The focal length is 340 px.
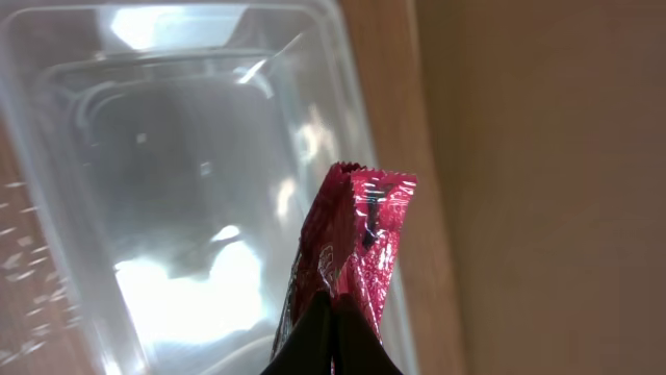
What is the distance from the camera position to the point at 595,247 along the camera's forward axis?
29.6 centimetres

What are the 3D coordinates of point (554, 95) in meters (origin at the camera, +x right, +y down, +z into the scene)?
(0.194, -0.083, 0.296)

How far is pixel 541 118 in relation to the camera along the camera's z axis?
30.9cm

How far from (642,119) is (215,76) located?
1.092 feet

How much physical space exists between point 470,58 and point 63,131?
1.206ft

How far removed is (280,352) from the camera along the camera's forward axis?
0.062 metres

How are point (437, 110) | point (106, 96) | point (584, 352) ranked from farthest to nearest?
point (437, 110), point (584, 352), point (106, 96)

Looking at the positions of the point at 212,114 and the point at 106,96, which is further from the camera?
the point at 212,114

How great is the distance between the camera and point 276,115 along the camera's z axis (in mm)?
311

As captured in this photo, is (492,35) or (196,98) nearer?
(196,98)

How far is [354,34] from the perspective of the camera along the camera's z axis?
0.362 meters

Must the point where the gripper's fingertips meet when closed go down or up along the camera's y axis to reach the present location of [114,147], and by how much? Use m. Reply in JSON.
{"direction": "up", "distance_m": 0.064}

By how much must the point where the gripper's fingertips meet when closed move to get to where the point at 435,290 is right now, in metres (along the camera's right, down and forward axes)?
(0.131, 0.096, 0.336)

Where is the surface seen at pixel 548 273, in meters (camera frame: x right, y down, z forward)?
(0.216, 0.085, 0.337)

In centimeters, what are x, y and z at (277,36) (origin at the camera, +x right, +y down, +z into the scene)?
(-4.9, -13.2, 29.2)

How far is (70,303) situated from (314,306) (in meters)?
0.243

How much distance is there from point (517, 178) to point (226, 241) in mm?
290

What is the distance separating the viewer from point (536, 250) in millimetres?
343

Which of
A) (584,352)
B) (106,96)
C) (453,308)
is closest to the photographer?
(106,96)

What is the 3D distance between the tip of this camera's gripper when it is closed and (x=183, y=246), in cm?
21.3

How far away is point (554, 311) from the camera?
341mm

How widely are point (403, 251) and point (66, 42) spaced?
1.186 ft

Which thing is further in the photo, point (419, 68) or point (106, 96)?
point (419, 68)

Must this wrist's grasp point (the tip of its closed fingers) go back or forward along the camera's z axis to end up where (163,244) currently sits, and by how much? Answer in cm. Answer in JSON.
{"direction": "forward", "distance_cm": 16.8}

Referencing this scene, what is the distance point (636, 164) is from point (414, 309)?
0.866 ft

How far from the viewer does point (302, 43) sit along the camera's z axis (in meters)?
0.306

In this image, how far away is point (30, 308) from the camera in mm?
225
